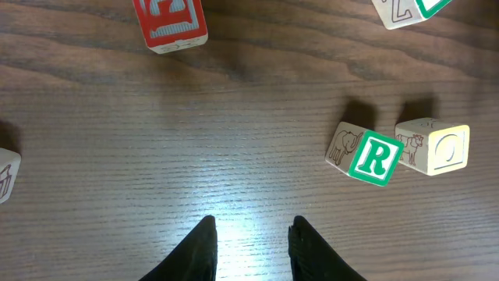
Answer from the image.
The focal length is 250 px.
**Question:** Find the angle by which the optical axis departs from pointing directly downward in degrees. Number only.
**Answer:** 17

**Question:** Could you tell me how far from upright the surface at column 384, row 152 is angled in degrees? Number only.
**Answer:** 90

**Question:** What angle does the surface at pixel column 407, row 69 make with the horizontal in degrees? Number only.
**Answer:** 0

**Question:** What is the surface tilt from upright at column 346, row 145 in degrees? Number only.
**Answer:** 1

